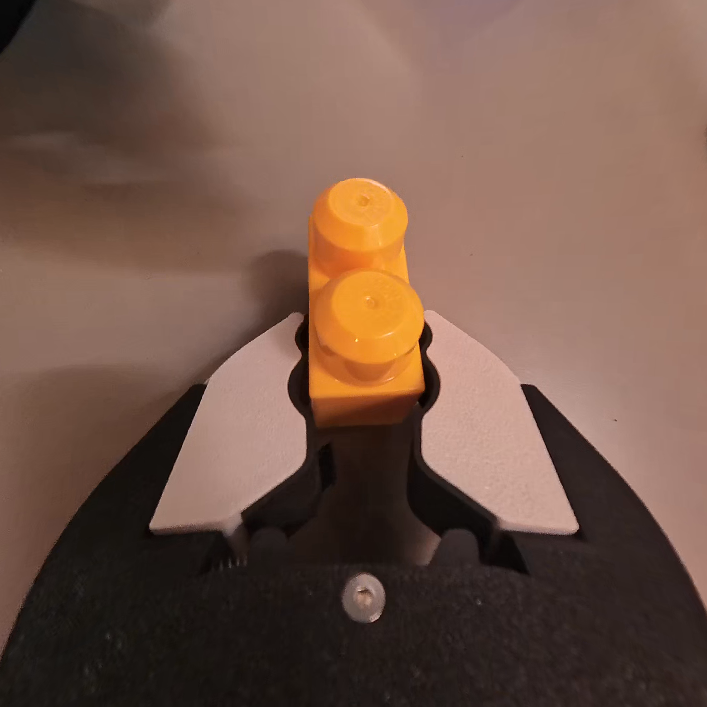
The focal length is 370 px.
**Question:** Do you think the grey table at pixel (x=541, y=142) or the surface at (x=533, y=503) is closer to the camera?
A: the grey table at pixel (x=541, y=142)
B: the surface at (x=533, y=503)
**Answer:** B

**Question:** Do you think the orange two-stud block at pixel (x=362, y=330) or the surface at (x=675, y=257) is closer to the camera?
A: the surface at (x=675, y=257)
B: the orange two-stud block at pixel (x=362, y=330)
**Answer:** B

**Question:** Do you think the surface at (x=456, y=357) or the surface at (x=375, y=108) is closer to the camera?
A: the surface at (x=456, y=357)
B: the surface at (x=375, y=108)
**Answer:** A

**Question:** Do you think the surface at (x=682, y=14) or the surface at (x=314, y=283) is closer to the camera?
A: the surface at (x=314, y=283)
B: the surface at (x=682, y=14)
**Answer:** A

**Question:** What's the camera's distance to the surface at (x=514, y=423)?
A: 3.2 inches
B: 1.7 inches
C: 6.0 inches
D: 11.4 inches
**Answer:** A

**Question:** Checking: how far is the grey table at pixel (x=541, y=142) from the orange two-stud block at pixel (x=362, y=330)?
A: 26.0 inches
B: 3.2 inches
C: 12.9 inches
D: 6.4 inches
**Answer:** D

